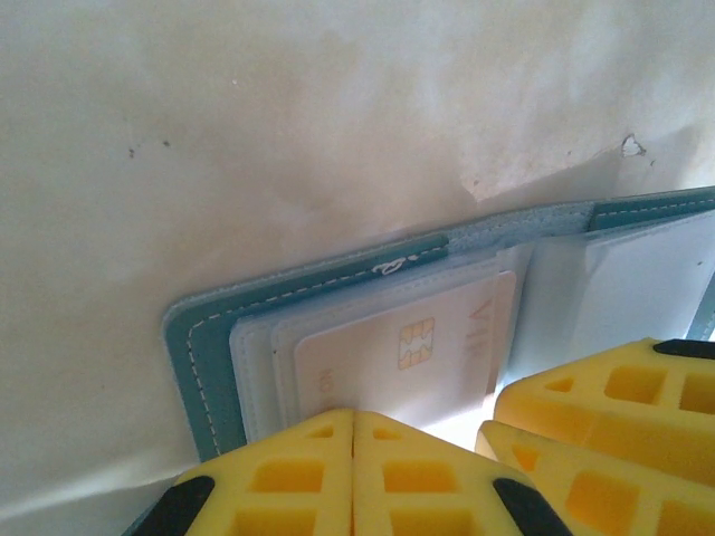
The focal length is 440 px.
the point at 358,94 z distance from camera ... 0.072 m
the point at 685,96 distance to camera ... 0.117 m
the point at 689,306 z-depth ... 0.133 m
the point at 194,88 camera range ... 0.060 m
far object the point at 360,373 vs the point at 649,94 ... the point at 649,94
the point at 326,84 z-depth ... 0.069 m
